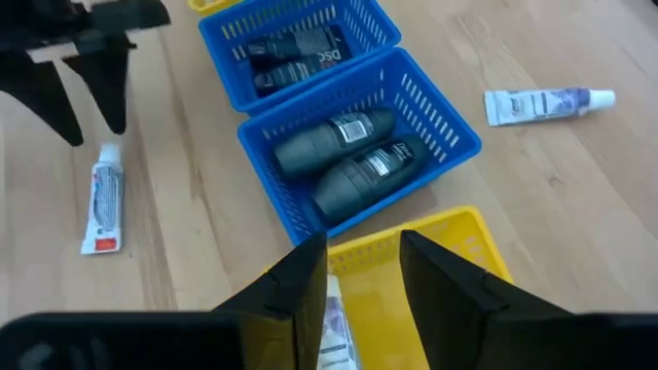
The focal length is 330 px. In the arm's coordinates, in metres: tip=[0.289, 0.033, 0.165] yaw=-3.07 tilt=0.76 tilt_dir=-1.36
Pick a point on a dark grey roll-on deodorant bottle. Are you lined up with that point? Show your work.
Dark grey roll-on deodorant bottle: pixel (319, 147)
Spot straight below the gripper: (371, 291)
Error right in the picture ≈ -0.036 m
Error up in the picture ≈ 0.107 m
Picture right, in the arm's axes = (cos(yaw), sin(yaw)) = (cos(-3.07), sin(-3.07)) = (-0.997, -0.072)
Picture up, in the arm's axes = (-sin(yaw), cos(yaw)) = (0.072, -0.997)
Move = error right × picture right + error up × picture up = -0.036 × (-0.997, -0.072) + 0.107 × (0.072, -0.997) = (0.044, -0.104) m
Target = tip + move = (0.289, 0.033) + (0.044, -0.104) = (0.333, -0.071) m
Length of the move = √(0.044² + (-0.104)²) = 0.113 m
Lined up (within 0.02 m)? 0.113 ≥ 0.02, so no
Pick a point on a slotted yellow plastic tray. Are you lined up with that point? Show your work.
Slotted yellow plastic tray: pixel (364, 260)
Spot straight below the gripper: (371, 291)
Error right in the picture ≈ -0.005 m
Error up in the picture ≈ 0.020 m
Picture right, in the arm's axes = (cos(yaw), sin(yaw)) = (cos(-3.07), sin(-3.07)) = (-0.997, -0.072)
Picture up, in the arm's axes = (-sin(yaw), cos(yaw)) = (0.072, -0.997)
Move = error right × picture right + error up × picture up = -0.005 × (-0.997, -0.072) + 0.020 × (0.072, -0.997) = (0.006, -0.020) m
Target = tip + move = (0.289, 0.033) + (0.006, -0.020) = (0.295, 0.013) m
Length of the move = √(0.006² + (-0.020)²) = 0.021 m
Lined up (within 0.02 m)? 0.021 ≥ 0.02, so no
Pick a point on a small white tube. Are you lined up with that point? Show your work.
Small white tube: pixel (101, 242)
Spot straight below the gripper: (371, 291)
Error right in the picture ≈ -0.233 m
Error up in the picture ≈ 0.041 m
Picture right, in the arm's axes = (cos(yaw), sin(yaw)) = (cos(-3.07), sin(-3.07)) = (-0.997, -0.072)
Picture up, in the arm's axes = (-sin(yaw), cos(yaw)) = (0.072, -0.997)
Move = error right × picture right + error up × picture up = -0.233 × (-0.997, -0.072) + 0.041 × (0.072, -0.997) = (0.235, -0.024) m
Target = tip + move = (0.289, 0.033) + (0.235, -0.024) = (0.524, 0.009) m
Length of the move = √(0.235² + (-0.024)²) = 0.236 m
Lined up (within 0.02 m)? 0.236 ≥ 0.02, so no
